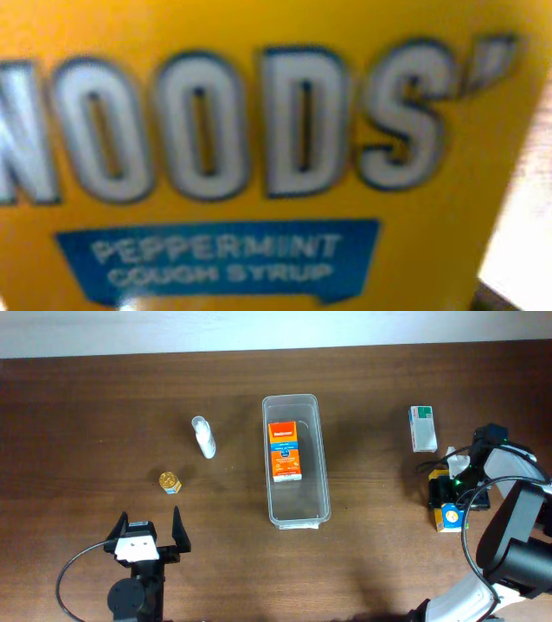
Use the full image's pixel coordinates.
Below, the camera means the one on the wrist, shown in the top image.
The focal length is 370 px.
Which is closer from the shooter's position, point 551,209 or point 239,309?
point 239,309

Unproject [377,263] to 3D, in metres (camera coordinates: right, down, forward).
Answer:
(0.010, 0.011, 0.039)

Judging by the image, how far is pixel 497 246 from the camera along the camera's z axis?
10.1cm

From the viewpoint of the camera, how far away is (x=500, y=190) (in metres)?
0.036

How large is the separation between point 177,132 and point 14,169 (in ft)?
0.050

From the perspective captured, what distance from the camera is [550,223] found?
98 millimetres

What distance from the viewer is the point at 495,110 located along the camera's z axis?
0.032 meters

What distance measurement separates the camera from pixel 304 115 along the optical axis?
30 mm

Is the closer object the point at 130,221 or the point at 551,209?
the point at 130,221

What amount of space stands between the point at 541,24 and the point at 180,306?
42 millimetres

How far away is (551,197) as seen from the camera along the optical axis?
93 millimetres

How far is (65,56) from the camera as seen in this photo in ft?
0.086

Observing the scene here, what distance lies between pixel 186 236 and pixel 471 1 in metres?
0.031

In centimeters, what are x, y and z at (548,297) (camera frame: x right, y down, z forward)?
(7.9, 4.1, 11.4)

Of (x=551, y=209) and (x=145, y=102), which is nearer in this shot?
(x=145, y=102)

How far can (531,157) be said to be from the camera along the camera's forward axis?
0.286 feet
